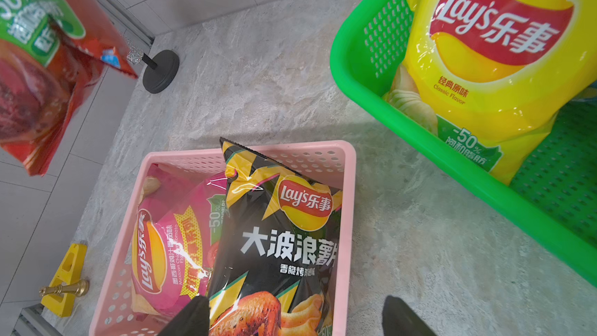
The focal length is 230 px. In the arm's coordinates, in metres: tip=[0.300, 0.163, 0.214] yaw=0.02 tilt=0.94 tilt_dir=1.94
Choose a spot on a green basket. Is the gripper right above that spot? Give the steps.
Green basket: pixel (564, 198)
Spot straight below the gripper: (373, 288)
Error right in the picture ≈ 0.182 m
Error up in the picture ≈ 0.075 m
Picture right, in the arm's axes = (cos(yaw), sin(yaw)) = (cos(0.02), sin(0.02)) = (1.000, 0.020)
Picture up, in the arm's axes = (-sin(yaw), cos(yaw)) = (-0.020, 1.000)
Move = error right × picture right + error up × picture up = 0.182 × (1.000, 0.020) + 0.075 × (-0.020, 1.000) = (0.180, 0.079) m
Target = tip + move = (0.300, 0.163) + (0.180, 0.079) = (0.480, 0.242) m
Distance to move = √(0.180² + 0.079²) = 0.197 m
Lined up (within 0.02 m)? 0.197 ≥ 0.02, so no
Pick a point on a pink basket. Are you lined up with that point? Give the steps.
Pink basket: pixel (325, 161)
Spot straight below the gripper: (373, 288)
Error right in the picture ≈ -0.033 m
Error up in the picture ≈ 0.129 m
Picture right, in the arm's axes = (cos(yaw), sin(yaw)) = (cos(0.02), sin(0.02)) = (1.000, 0.020)
Picture up, in the arm's axes = (-sin(yaw), cos(yaw)) = (-0.020, 1.000)
Move = error right × picture right + error up × picture up = -0.033 × (1.000, 0.020) + 0.129 × (-0.020, 1.000) = (-0.036, 0.128) m
Target = tip + move = (0.300, 0.163) + (-0.036, 0.128) = (0.264, 0.291) m
Distance to move = √((-0.036)² + 0.128²) = 0.133 m
Lined up (within 0.02 m)? 0.133 ≥ 0.02, so no
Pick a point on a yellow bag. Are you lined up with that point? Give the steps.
Yellow bag: pixel (527, 21)
Spot straight below the gripper: (373, 288)
Error right in the picture ≈ 0.133 m
Error up in the picture ≈ 0.150 m
Picture right, in the arm's axes = (cos(yaw), sin(yaw)) = (cos(0.02), sin(0.02)) = (1.000, 0.020)
Picture up, in the arm's axes = (-sin(yaw), cos(yaw)) = (-0.020, 1.000)
Move = error right × picture right + error up × picture up = 0.133 × (1.000, 0.020) + 0.150 × (-0.020, 1.000) = (0.130, 0.153) m
Target = tip + move = (0.300, 0.163) + (0.130, 0.153) = (0.430, 0.316) m
Distance to move = √(0.130² + 0.153²) = 0.201 m
Lined up (within 0.02 m)? 0.201 ≥ 0.02, so no
